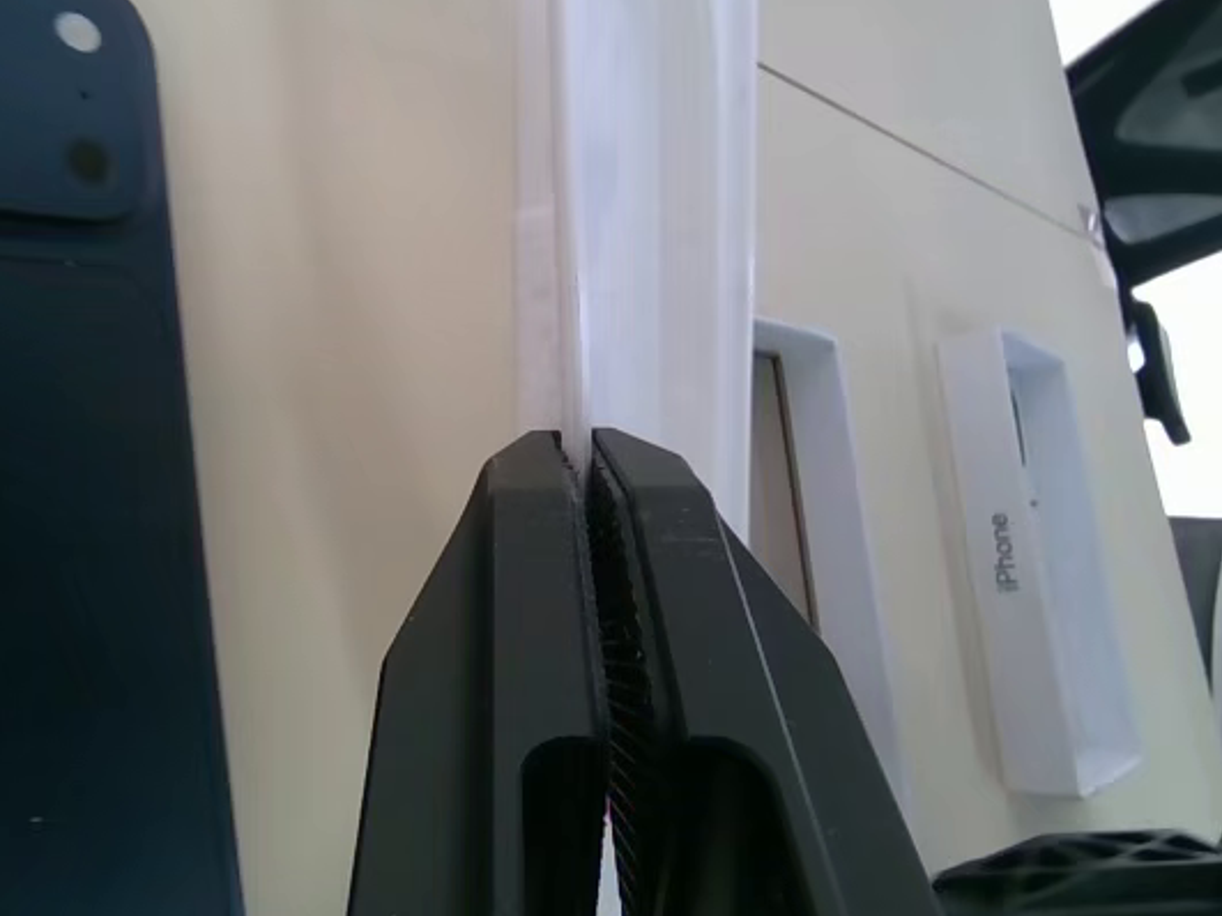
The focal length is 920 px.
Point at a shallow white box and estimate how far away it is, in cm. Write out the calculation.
Location: (1057, 675)
Edge pixels: (998, 330), (1078, 795)
Size in pixels = √((1078 - 998)² + (795 - 330)²) = 472 px
Actual size ≈ 17.3 cm
Distance from the camera = focal length × actual size / size in pixels = 920 × 17.3 / 472 = 33.7 cm
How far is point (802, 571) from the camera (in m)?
0.279
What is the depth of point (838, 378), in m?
0.288
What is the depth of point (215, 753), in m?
0.138
